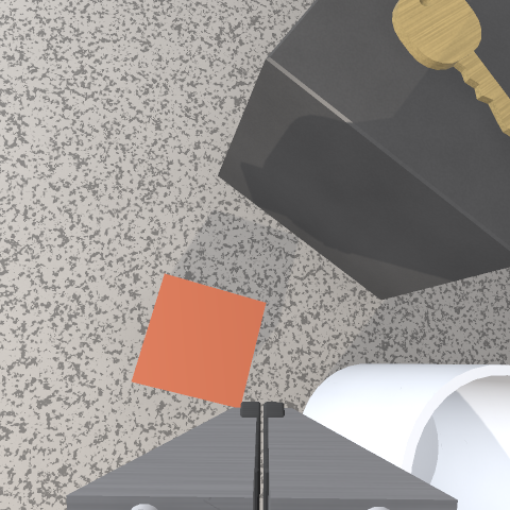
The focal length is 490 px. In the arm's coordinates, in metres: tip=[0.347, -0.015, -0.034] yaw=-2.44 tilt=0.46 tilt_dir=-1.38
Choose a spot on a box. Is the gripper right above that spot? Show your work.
Box: at (417, 139)
Spot straight below the gripper: (229, 403)
Error right in the picture ≈ 0.044 m
Error up in the picture ≈ 0.079 m
Picture right, in the arm's axes = (cos(yaw), sin(yaw)) = (cos(-2.44), sin(-2.44)) = (-0.764, -0.645)
Picture up, in the arm's axes = (-sin(yaw), cos(yaw)) = (0.645, -0.764)
Move = error right * picture right + error up * picture up = 0.044 * (-0.764, -0.645) + 0.079 * (0.645, -0.764) = (0.017, -0.089) m
New position = tip + move = (0.347, -0.015) + (0.017, -0.089) = (0.364, -0.104) m
Distance to move = sqrt(0.017^2 + (-0.089)^2) = 0.091 m
Lined up (within 0.02 m)? 0.091 >= 0.02, so no
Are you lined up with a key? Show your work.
Key: at (454, 46)
Spot straight below the gripper: (229, 403)
Error right in the picture ≈ 0.057 m
Error up in the picture ≈ 0.110 m
Picture right, in the arm's axes = (cos(yaw), sin(yaw)) = (cos(-2.44), sin(-2.44)) = (-0.764, -0.645)
Picture up, in the arm's axes = (-sin(yaw), cos(yaw)) = (0.645, -0.764)
Move = error right * picture right + error up * picture up = 0.057 * (-0.764, -0.645) + 0.110 * (0.645, -0.764) = (0.027, -0.121) m
New position = tip + move = (0.347, -0.015) + (0.027, -0.121) = (0.374, -0.136) m
Distance to move = sqrt(0.027^2 + (-0.121)^2) = 0.124 m
Lined up (within 0.02 m)? 0.124 >= 0.02, so no
